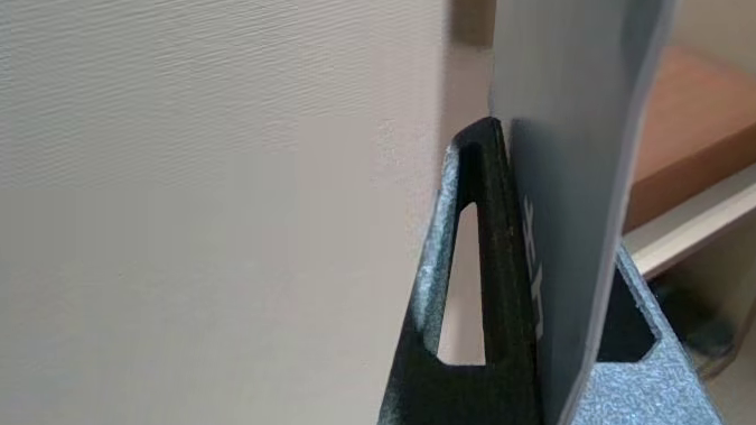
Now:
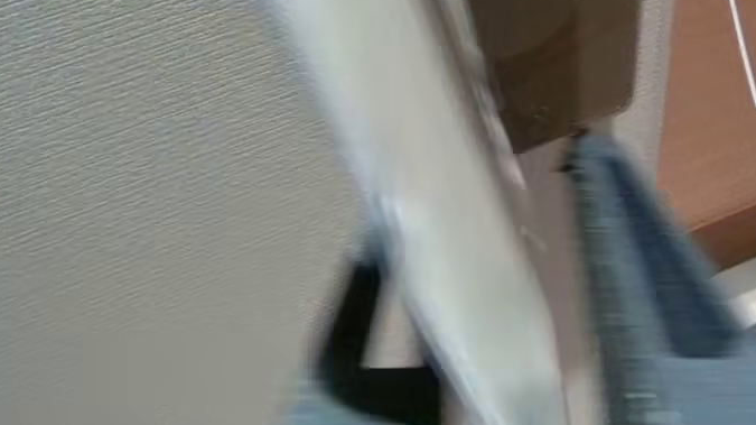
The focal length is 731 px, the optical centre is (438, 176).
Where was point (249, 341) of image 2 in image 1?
[342, 177]
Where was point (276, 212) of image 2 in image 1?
[387, 63]
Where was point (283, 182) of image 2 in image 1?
[398, 39]
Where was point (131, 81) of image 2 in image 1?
out of view
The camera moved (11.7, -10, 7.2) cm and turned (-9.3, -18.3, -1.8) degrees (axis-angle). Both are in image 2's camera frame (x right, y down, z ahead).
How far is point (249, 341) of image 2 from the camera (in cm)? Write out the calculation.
In image 1: (342, 177)
Lens distortion: small
With the camera's turn undone = (342, 177) rotated by (9.3, 18.3, 1.8) degrees = (580, 56)
Parallax in x = 580 − 249 = 331 px
Pixels from centre = 580 − 438 = 142 px
Depth = (focal length × move right − pixels from centre × move ahead) / parallax = (731 × 11.7 − 142 × 7.2) / 331 = (8552.7 − 1022.4) / 331 = 7530.3 / 331 = 22.8 cm
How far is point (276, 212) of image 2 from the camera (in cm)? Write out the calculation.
In image 1: (387, 63)
Lens distortion: small
With the camera's turn undone = (387, 63) rotated by (9.3, 18.3, 1.8) degrees = (634, -67)
Parallax in x = 634 − 276 = 358 px
Pixels from centre = 634 − 438 = 196 px
Depth = (focal length × move right − pixels from centre × move ahead) / parallax = (731 × 11.7 − 196 × 7.2) / 358 = (8552.7 − 1411.2) / 358 = 7141.5 / 358 = 19.9 cm
